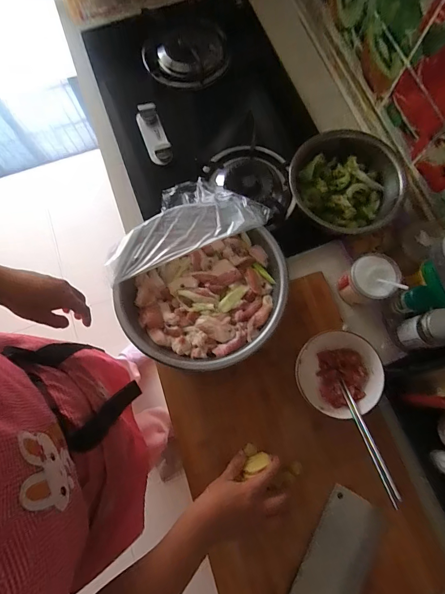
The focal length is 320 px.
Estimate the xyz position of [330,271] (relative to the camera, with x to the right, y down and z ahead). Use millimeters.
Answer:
(228, -54, 666)

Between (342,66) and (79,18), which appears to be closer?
(342,66)

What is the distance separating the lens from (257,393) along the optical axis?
59.1 centimetres

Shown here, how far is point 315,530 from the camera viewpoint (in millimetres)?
524

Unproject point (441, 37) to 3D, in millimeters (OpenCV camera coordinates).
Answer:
(353, -418, 510)

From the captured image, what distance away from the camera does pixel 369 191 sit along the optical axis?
631 mm

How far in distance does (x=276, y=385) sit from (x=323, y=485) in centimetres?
17.8

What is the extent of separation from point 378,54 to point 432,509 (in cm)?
85.0

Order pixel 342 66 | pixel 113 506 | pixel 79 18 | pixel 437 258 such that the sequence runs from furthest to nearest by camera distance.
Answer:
pixel 79 18, pixel 342 66, pixel 437 258, pixel 113 506

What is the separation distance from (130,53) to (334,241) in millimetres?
825

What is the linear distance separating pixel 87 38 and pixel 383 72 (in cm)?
74.7

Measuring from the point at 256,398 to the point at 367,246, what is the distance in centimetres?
38.2

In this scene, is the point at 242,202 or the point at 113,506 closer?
the point at 113,506

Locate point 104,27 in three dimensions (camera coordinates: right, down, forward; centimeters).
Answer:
(-30.4, -69.8, 81.9)

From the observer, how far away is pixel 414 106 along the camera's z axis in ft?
1.956

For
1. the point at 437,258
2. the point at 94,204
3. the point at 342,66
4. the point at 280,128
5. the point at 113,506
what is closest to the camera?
the point at 113,506

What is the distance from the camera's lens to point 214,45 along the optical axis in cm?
80.2

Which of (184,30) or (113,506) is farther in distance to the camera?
(184,30)

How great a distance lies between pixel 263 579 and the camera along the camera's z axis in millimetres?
494

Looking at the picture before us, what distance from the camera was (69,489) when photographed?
0.936ft

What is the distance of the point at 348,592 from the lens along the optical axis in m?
0.497

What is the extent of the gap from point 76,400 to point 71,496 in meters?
0.149

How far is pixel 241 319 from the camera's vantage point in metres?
0.557
